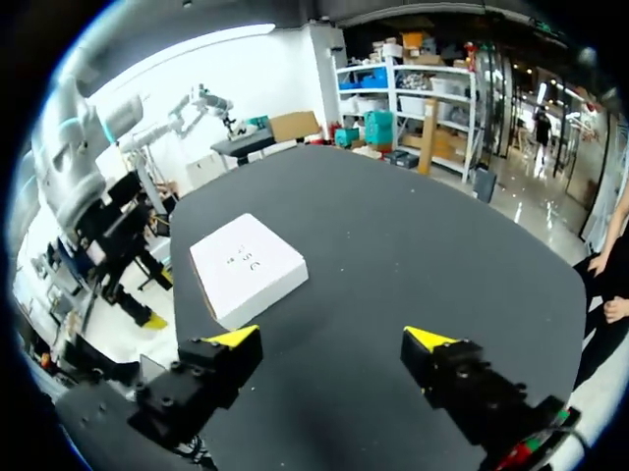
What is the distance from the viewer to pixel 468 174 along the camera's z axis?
2030mm

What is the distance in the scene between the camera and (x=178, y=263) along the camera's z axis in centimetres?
37.9

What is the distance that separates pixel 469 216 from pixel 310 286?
372mm

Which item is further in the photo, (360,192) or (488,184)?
(488,184)

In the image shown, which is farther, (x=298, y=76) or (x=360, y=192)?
(x=298, y=76)

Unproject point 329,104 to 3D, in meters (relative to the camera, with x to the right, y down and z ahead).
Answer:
(0.017, -2.655, 3.014)

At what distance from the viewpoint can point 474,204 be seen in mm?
408

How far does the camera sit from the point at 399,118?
241.5 centimetres

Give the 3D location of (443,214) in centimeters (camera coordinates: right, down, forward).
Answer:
(24.7, -8.1, 38.9)

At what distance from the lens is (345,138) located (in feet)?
8.748

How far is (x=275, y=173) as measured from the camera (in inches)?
26.47

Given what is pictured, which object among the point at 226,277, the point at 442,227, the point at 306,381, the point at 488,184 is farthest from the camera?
the point at 488,184

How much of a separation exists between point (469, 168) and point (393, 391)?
270.7cm

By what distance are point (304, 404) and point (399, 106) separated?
3216mm

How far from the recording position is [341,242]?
36.0 centimetres

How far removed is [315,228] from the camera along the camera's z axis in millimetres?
401

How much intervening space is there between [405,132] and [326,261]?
10.173 ft

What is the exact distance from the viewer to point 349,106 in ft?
9.175

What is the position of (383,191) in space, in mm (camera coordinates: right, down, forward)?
(135, -147, 478)

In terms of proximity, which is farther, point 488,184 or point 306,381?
point 488,184

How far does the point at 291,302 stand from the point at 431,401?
0.781ft

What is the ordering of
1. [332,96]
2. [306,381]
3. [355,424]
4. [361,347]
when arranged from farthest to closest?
1. [332,96]
2. [361,347]
3. [306,381]
4. [355,424]

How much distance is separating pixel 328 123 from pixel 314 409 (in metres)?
3.947
